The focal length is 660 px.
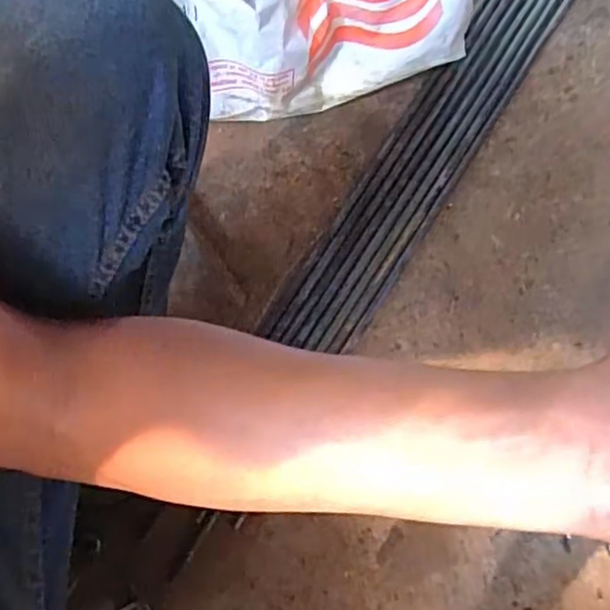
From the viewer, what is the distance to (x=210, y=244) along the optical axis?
2.602 feet

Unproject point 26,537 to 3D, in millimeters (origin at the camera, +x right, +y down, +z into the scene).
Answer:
(-152, 126, 357)

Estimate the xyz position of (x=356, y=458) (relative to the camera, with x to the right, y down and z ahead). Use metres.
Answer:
(0.020, 0.060, 0.262)

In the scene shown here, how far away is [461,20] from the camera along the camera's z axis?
0.784 metres

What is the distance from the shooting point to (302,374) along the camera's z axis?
0.937 ft

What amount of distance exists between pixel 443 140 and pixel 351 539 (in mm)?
475

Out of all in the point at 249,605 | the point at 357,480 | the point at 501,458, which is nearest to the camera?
the point at 501,458

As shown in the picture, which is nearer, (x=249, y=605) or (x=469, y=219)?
(x=249, y=605)

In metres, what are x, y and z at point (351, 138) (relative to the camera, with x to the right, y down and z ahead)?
(0.058, -0.212, 0.833)

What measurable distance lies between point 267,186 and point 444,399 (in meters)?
0.597

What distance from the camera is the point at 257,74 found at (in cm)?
75.4

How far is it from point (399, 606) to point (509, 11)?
0.741 metres

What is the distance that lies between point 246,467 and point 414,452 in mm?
70

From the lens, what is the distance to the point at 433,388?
26.3 cm

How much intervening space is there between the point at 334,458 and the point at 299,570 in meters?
0.442

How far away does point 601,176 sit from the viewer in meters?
0.816

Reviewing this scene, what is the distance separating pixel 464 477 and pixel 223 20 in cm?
60.3

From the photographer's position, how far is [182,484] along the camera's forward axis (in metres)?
0.294

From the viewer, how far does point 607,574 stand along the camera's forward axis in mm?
663

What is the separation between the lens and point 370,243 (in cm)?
77.2

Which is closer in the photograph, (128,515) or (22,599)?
(22,599)

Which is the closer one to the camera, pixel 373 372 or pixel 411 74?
pixel 373 372

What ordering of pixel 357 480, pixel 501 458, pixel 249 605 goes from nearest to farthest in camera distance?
pixel 501 458
pixel 357 480
pixel 249 605
